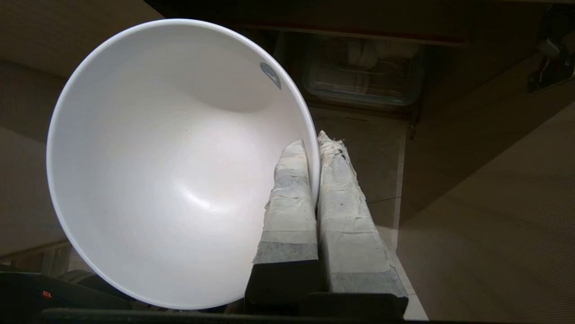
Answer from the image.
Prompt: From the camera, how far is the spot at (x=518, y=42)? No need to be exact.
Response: 323 millimetres

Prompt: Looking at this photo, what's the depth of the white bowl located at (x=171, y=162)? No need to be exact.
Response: 165 millimetres

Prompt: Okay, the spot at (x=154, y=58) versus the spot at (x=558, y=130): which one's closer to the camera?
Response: the spot at (x=154, y=58)

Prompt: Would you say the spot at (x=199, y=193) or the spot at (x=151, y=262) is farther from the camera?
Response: the spot at (x=199, y=193)

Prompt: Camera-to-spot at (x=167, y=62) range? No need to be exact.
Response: 138 millimetres

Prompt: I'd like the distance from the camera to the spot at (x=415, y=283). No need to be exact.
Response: 681 millimetres

